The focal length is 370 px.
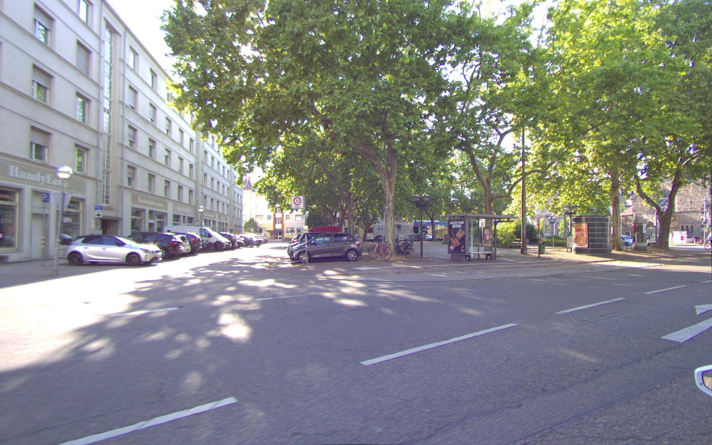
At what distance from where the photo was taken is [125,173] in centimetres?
2860

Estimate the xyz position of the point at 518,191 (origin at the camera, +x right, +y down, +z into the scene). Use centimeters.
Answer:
(1461, -296, 3340)

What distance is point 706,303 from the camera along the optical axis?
281 inches

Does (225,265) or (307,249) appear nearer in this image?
(225,265)

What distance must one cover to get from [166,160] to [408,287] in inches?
1402

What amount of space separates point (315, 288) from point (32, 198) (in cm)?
1864

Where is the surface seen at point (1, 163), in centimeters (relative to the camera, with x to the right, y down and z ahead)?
(-1621, -269, 1657)

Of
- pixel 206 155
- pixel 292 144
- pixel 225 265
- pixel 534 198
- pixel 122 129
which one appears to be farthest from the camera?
pixel 206 155

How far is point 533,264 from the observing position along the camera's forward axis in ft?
59.3

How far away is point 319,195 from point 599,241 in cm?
3726

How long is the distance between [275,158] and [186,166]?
12.8 m

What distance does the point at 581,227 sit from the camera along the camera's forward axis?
2679cm

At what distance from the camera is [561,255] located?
22.5 meters

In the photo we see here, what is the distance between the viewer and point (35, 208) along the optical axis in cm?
1863

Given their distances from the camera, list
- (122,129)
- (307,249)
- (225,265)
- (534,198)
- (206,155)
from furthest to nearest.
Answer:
(206,155)
(534,198)
(122,129)
(307,249)
(225,265)

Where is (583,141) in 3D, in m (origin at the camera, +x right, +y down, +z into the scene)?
(16.10, -5.79, 26.17)

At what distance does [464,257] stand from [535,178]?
658 inches

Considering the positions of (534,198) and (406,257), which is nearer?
(406,257)

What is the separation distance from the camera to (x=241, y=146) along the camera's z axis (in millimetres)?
32020

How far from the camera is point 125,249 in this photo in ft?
57.4

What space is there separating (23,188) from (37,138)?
118 inches

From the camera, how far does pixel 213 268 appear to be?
14009 millimetres

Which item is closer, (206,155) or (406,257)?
(406,257)
